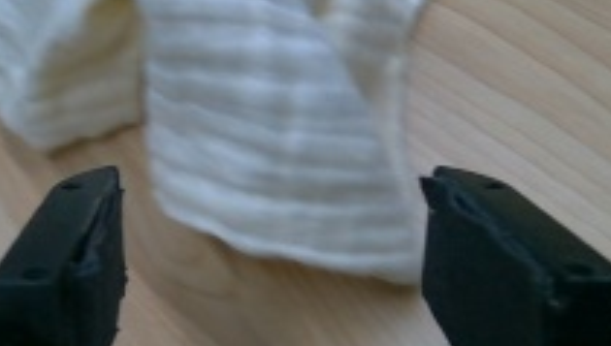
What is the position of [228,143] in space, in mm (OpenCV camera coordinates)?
(-18, -7, 143)

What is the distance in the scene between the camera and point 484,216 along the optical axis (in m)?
0.089

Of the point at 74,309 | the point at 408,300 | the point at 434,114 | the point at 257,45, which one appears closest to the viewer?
the point at 74,309

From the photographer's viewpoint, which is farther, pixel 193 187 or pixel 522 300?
pixel 193 187

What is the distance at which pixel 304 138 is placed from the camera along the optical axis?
0.452 feet

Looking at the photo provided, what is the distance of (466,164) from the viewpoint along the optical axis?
0.582 feet

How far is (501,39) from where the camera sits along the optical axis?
0.204 metres

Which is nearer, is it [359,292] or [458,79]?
[359,292]

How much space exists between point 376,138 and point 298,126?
0.017m

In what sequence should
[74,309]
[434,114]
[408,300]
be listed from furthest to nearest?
[434,114] > [408,300] > [74,309]

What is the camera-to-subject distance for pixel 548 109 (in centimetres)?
18.8

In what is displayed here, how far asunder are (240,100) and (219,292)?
0.050 m

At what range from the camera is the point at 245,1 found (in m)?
0.135

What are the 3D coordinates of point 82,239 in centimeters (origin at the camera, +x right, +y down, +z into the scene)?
(-2.8, 0.8, 7.7)

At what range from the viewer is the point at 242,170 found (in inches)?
5.62

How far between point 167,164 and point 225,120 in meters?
0.020

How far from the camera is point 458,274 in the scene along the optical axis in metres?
0.095

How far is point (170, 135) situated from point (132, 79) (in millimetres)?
39

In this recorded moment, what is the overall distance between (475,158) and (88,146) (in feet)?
0.364

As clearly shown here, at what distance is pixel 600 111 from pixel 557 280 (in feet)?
0.422

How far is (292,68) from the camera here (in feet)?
0.445

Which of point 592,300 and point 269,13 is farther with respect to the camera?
point 269,13

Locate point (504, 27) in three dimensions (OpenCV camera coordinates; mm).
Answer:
(61, -45, 207)
